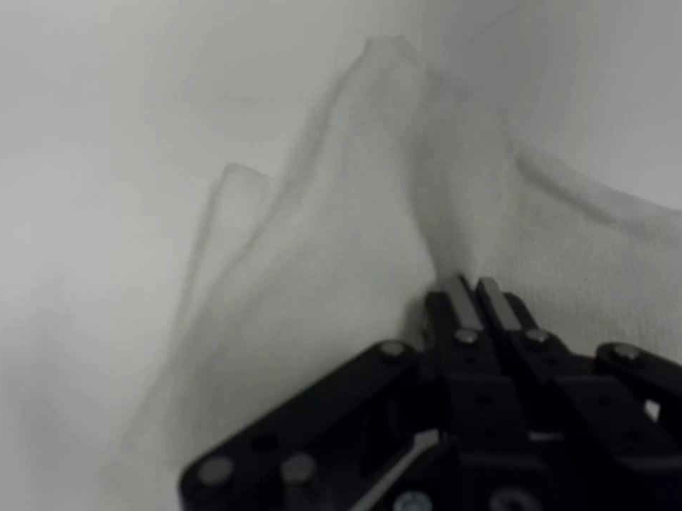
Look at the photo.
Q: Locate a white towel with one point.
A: column 349, row 262
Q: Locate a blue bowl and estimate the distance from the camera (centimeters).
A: blue bowl not visible
